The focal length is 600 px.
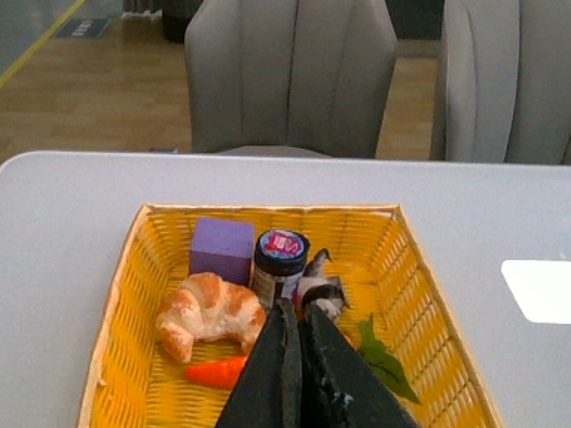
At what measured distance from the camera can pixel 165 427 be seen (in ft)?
1.497

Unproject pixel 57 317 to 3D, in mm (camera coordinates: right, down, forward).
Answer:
(-223, 101, 566)

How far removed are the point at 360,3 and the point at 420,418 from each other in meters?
0.870

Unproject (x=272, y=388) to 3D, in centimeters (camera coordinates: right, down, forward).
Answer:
(-0.2, 2.2, 7.7)

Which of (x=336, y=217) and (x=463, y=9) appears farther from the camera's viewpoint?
(x=463, y=9)

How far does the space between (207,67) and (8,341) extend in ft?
2.634

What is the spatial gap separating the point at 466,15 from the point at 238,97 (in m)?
0.492

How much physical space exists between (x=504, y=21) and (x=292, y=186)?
2.130ft

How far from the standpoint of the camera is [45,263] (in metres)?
0.633

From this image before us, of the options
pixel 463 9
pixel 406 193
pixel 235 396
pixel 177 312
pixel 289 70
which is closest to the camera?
pixel 235 396

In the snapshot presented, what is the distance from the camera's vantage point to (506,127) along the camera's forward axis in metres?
1.240

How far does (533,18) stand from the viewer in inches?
46.79

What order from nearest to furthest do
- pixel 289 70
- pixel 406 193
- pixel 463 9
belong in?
pixel 406 193 < pixel 463 9 < pixel 289 70

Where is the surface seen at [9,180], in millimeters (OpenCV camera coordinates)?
(-377, -46, 781)

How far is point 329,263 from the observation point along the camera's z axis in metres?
0.637

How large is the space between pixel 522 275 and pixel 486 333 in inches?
4.51

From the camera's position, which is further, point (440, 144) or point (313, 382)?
point (440, 144)

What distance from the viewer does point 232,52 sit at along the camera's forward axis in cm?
123.2

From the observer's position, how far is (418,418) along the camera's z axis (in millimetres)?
485

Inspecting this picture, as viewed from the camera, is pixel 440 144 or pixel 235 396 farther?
pixel 440 144

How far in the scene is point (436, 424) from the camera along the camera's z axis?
1.525ft

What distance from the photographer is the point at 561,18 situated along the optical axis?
3.892ft

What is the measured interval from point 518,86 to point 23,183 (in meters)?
0.966
